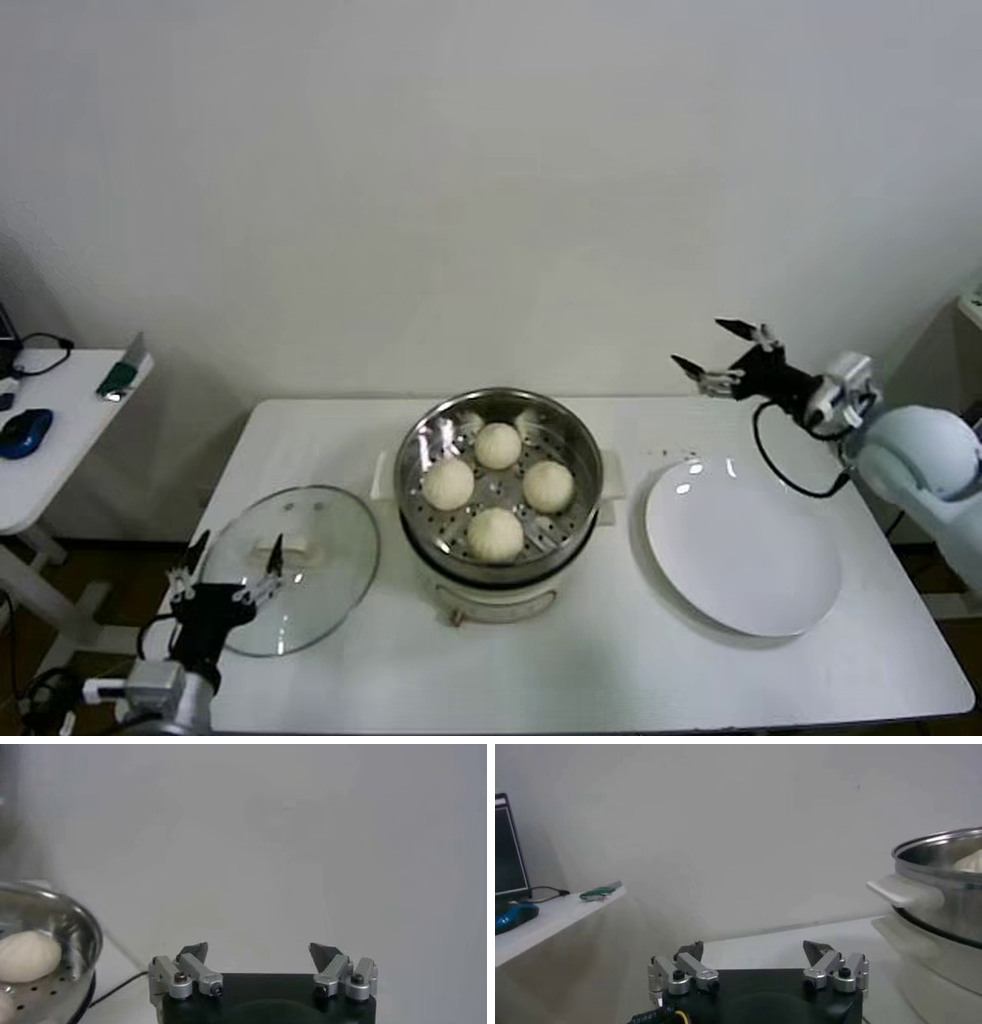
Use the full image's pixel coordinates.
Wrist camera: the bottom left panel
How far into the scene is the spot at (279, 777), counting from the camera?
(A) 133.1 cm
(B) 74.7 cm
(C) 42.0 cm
(C) 42.0 cm
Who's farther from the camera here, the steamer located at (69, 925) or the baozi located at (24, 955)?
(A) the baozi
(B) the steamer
(B) the steamer
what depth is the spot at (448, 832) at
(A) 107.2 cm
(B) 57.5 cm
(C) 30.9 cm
(C) 30.9 cm
